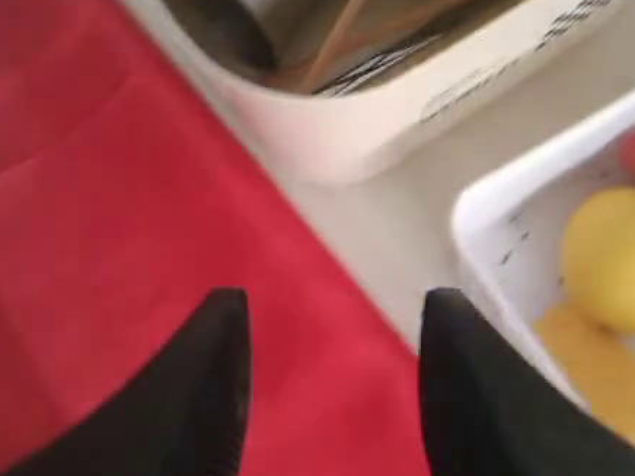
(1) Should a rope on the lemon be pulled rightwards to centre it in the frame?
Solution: no
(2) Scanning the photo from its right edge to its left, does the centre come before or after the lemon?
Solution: after
